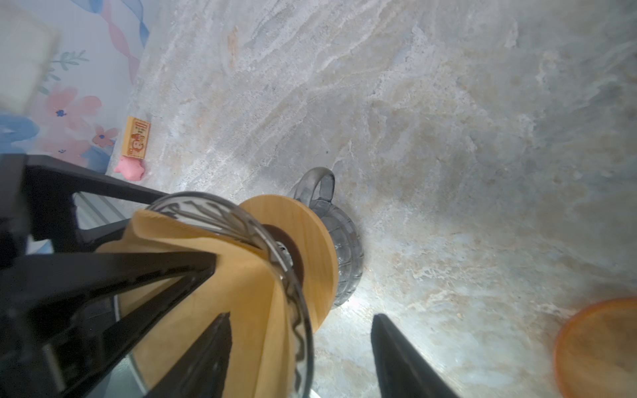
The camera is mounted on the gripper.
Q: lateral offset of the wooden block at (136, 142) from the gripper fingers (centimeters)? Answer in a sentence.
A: Seen from the wrist camera, the wooden block at (136, 142) is offset from the fingertips by 27.1 cm to the left.
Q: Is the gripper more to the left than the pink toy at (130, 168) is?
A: No
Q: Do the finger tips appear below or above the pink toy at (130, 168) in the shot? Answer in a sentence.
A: The finger tips appear below the pink toy at (130, 168) in the shot.
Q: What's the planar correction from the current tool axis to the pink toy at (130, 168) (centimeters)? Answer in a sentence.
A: The alignment correction needed for the pink toy at (130, 168) in the gripper's frame is 28.0 cm to the left and 3.7 cm down.
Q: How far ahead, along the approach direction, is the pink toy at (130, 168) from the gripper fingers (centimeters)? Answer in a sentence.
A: The forward distance from the fingertips along the gripper's pointing direction to the pink toy at (130, 168) is 29.3 cm.
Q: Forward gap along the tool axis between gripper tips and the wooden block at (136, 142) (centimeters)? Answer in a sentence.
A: Along where the gripper points, the separation between its tips and the wooden block at (136, 142) is 31.4 cm.
